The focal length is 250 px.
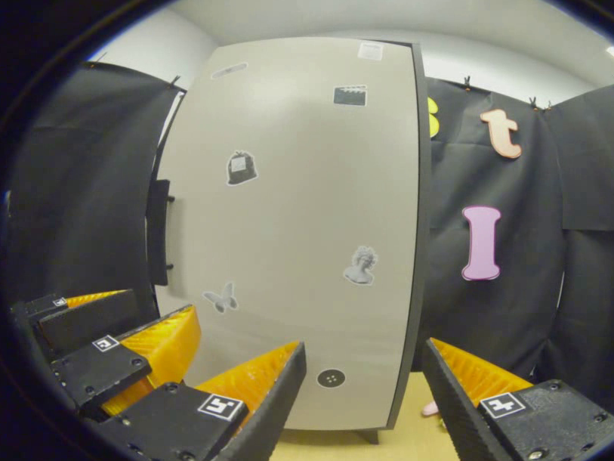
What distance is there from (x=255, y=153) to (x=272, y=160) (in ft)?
0.070

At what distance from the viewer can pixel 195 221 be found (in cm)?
24.9

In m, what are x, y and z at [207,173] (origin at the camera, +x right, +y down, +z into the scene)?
(-0.113, -0.072, 0.248)

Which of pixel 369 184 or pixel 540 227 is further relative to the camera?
pixel 540 227

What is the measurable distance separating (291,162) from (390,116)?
0.128m

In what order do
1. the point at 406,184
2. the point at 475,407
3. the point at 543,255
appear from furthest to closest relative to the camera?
the point at 543,255
the point at 406,184
the point at 475,407

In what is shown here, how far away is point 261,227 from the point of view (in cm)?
24.6

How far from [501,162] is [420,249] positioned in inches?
32.49

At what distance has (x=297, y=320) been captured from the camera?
0.245 m

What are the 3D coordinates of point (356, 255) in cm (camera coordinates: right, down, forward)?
(5.0, 2.9, 24.3)

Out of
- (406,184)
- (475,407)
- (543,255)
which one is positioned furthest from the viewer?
(543,255)

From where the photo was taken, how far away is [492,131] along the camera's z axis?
694 mm

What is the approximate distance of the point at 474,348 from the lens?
645 millimetres

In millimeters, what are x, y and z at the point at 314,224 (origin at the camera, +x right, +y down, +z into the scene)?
(7, -6, 244)

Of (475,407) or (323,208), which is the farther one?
(323,208)

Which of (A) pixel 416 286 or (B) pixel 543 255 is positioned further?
(B) pixel 543 255

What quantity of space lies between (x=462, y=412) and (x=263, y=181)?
10.14 inches

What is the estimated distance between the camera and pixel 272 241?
246mm

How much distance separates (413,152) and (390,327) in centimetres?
22.8

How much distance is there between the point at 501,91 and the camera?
67.5 centimetres

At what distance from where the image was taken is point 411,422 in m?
0.375

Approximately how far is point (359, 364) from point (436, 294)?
59.9 cm

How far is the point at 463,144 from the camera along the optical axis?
727 mm
